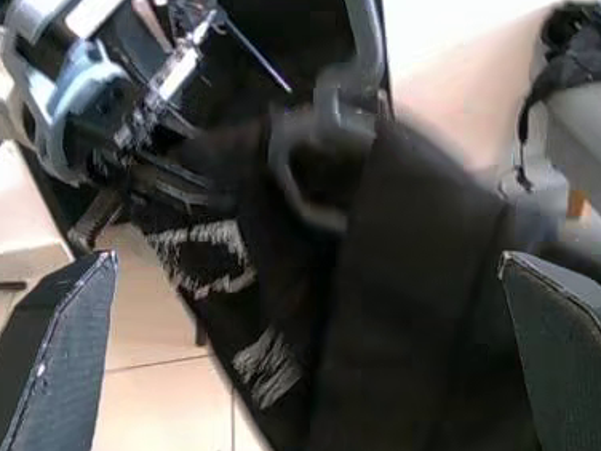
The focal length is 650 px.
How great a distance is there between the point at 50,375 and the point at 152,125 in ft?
0.70

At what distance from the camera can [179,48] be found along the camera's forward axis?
0.28 m

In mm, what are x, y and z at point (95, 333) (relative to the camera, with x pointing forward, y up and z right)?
(94, -16, -30)

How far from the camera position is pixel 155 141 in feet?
0.93

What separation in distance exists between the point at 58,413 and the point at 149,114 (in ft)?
0.69

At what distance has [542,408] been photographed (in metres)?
0.10

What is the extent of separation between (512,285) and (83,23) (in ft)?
0.64

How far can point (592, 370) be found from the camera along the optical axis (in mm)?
86

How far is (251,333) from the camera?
0.30 metres

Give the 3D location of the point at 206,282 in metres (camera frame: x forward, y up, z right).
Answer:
(0.294, -0.025, -0.043)

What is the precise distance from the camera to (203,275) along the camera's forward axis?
29.2cm

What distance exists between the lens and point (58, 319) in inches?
3.34

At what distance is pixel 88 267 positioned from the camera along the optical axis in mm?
99

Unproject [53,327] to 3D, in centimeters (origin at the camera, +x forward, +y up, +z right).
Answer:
(8.3, -1.3, -3.2)

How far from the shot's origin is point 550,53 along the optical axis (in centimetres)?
120.6
